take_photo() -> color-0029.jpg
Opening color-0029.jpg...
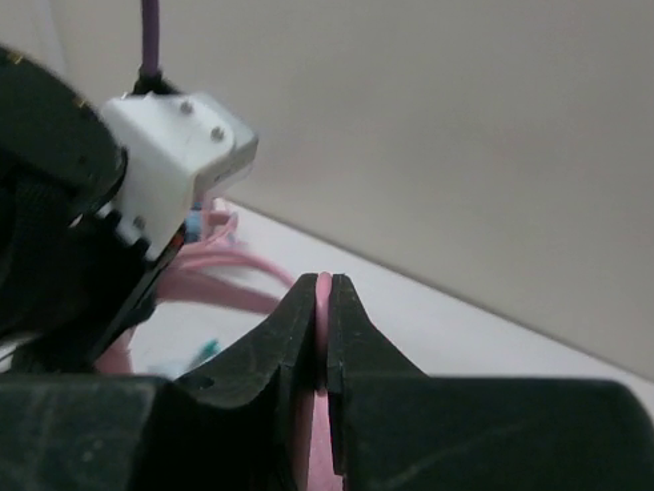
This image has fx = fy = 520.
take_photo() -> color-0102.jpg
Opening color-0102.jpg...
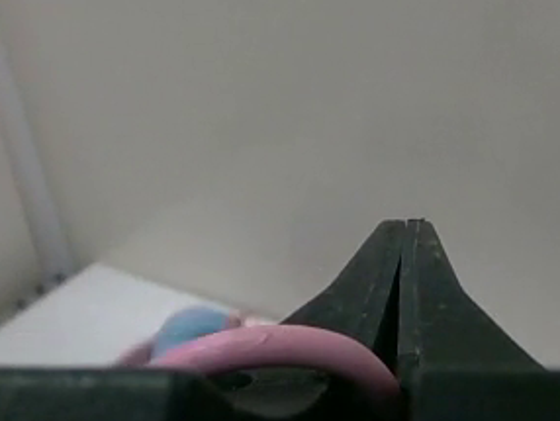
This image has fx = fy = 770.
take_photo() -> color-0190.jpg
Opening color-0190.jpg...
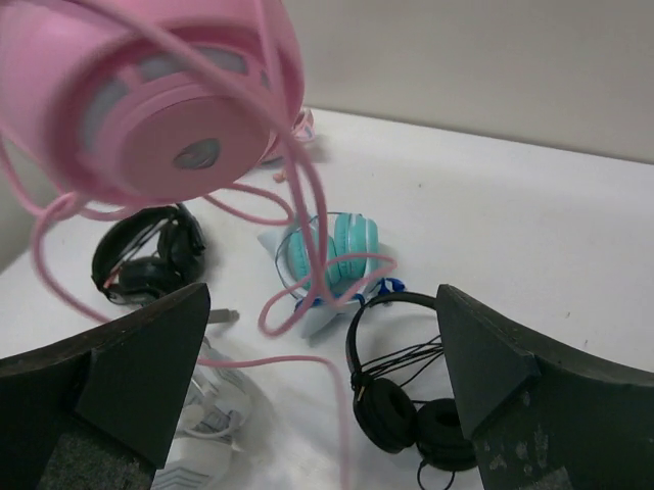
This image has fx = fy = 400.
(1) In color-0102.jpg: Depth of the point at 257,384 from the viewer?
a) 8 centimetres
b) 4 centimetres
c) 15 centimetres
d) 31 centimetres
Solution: a
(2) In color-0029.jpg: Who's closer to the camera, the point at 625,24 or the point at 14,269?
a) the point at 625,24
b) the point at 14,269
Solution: b
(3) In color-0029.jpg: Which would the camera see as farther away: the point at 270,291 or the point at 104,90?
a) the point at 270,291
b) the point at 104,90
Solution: b
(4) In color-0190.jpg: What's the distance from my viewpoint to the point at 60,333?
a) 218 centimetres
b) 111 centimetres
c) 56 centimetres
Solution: c
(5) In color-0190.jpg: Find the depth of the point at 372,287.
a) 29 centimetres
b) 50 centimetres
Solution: b
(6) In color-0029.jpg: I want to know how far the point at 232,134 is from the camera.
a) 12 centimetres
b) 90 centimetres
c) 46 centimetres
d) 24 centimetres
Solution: d
